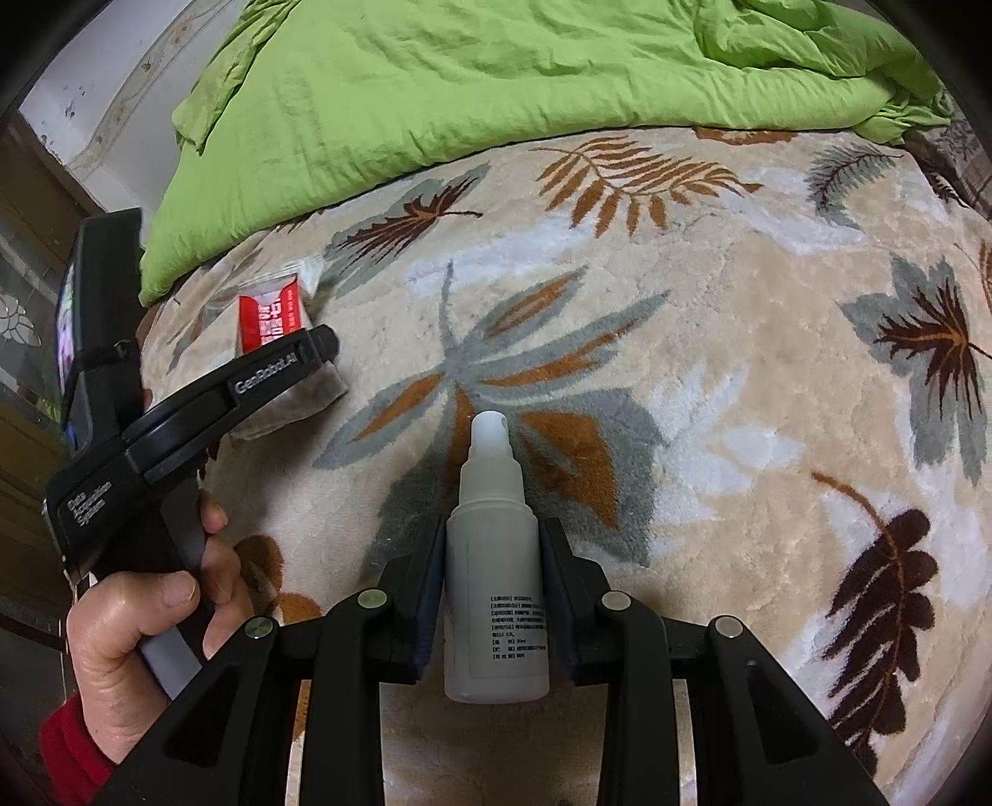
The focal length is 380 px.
- teleop here, will the rigid spray bottle fit between the pads at 5.5 centimetres open? True or false?
- True.
- Tell me how far into the scene the rigid spray bottle sits, measured from the camera.
- Approx. 10.1 centimetres.
